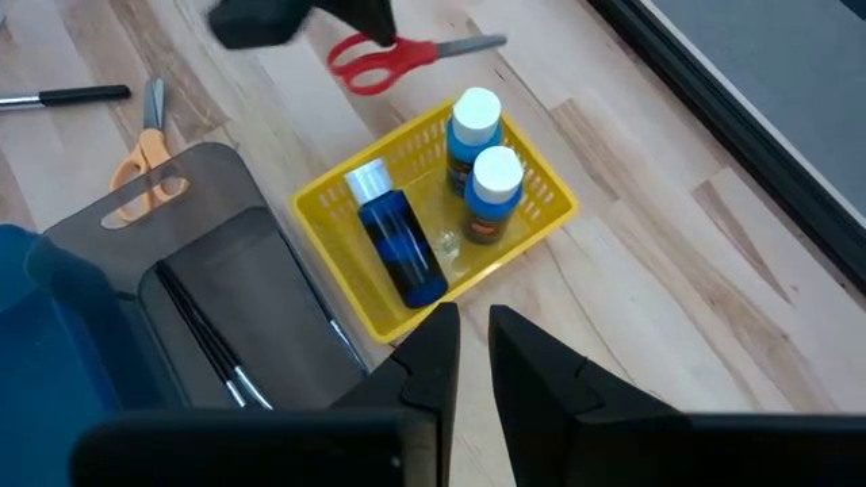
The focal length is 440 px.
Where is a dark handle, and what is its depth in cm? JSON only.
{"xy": [98, 94], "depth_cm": 36.6}
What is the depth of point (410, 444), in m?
0.04
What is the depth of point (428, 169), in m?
0.34
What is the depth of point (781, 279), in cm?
31.7
